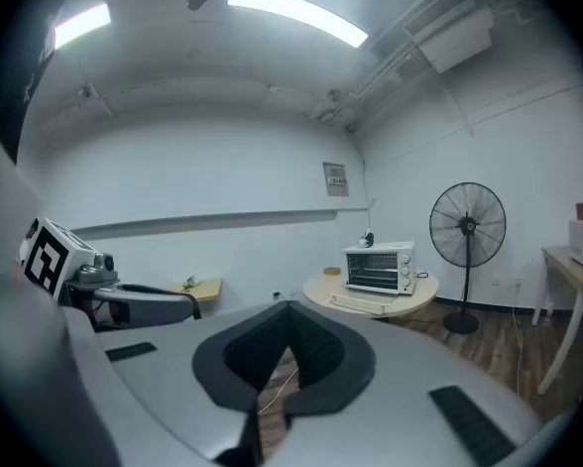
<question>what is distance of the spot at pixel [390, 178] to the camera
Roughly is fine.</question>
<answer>203 cm.</answer>
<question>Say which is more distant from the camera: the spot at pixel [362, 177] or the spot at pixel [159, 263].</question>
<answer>The spot at pixel [362, 177].</answer>
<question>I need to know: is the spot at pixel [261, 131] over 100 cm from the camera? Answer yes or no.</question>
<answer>Yes.</answer>
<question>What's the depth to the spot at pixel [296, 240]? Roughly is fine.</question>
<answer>206 cm.</answer>
